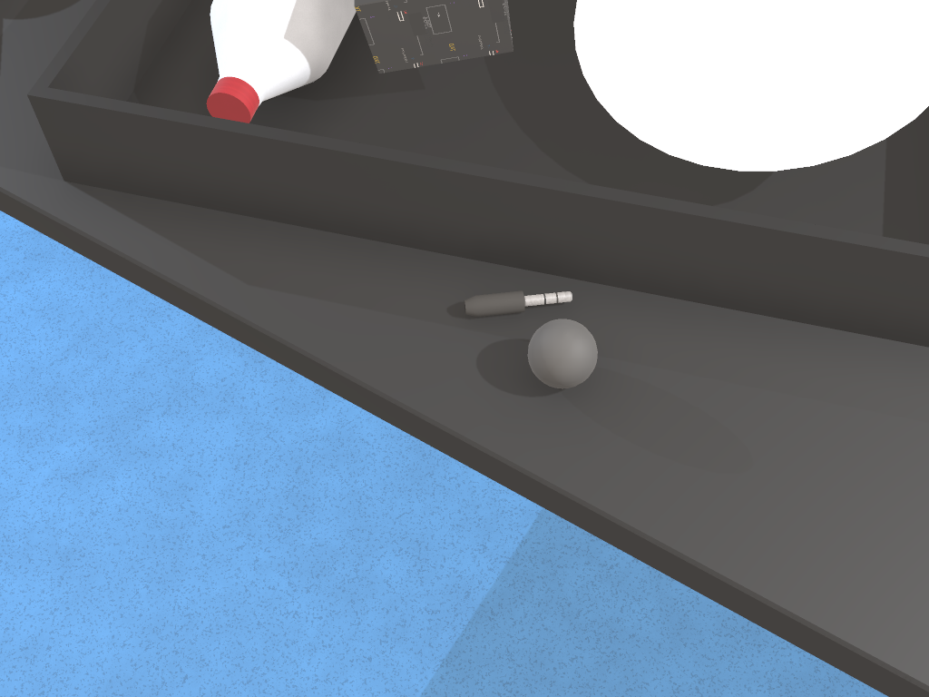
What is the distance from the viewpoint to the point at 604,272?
665 millimetres

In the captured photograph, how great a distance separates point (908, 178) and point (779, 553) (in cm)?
30.0

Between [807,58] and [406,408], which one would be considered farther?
[807,58]

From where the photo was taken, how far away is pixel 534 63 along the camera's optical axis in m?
0.793

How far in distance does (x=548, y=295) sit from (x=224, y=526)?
0.755m

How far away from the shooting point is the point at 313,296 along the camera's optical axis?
2.200 ft

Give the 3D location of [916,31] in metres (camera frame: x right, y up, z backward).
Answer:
(0.280, 0.196, -0.670)

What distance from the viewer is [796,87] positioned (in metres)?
0.682

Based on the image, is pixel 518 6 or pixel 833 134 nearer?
pixel 833 134

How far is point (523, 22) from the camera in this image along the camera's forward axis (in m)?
0.821

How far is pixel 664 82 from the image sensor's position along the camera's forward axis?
702 mm

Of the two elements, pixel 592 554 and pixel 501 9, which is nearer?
pixel 501 9

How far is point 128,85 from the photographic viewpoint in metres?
0.770

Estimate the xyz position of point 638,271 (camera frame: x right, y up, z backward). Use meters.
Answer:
(0.105, 0.047, -0.657)

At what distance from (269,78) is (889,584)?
0.482 metres

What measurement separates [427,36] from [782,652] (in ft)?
2.697

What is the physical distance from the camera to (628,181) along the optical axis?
2.371ft
